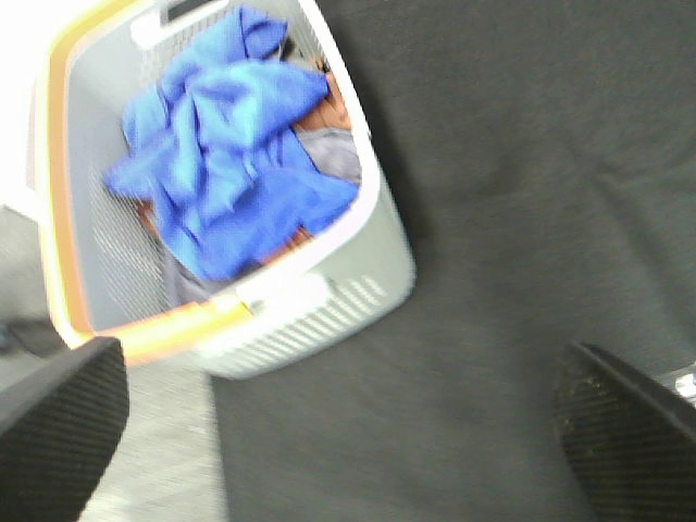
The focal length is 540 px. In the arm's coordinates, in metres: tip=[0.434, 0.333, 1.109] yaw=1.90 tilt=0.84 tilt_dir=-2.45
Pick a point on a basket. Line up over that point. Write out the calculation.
Basket: at (325, 315)
Spot straight below the gripper: (498, 446)
Gap right in the picture ≈ -0.120 m
Gap up in the picture ≈ 0.096 m
Picture right, in the arm's axes = (cos(yaw), sin(yaw)) = (cos(1.90), sin(1.90)) = (-0.323, 0.946)
Picture up, in the arm's axes = (-sin(yaw), cos(yaw)) = (-0.946, -0.323)
Move = gap right * picture right + gap up * picture up = -0.120 * (-0.323, 0.946) + 0.096 * (-0.946, -0.323) = (-0.052, -0.145) m
Goal = tip + move = (0.434, 0.333) + (-0.052, -0.145) = (0.382, 0.188) m
Length of the move = sqrt((-0.052)^2 + (-0.145)^2) = 0.154 m
Lined up already (within 0.02 m)? 0.154 >= 0.02, so no
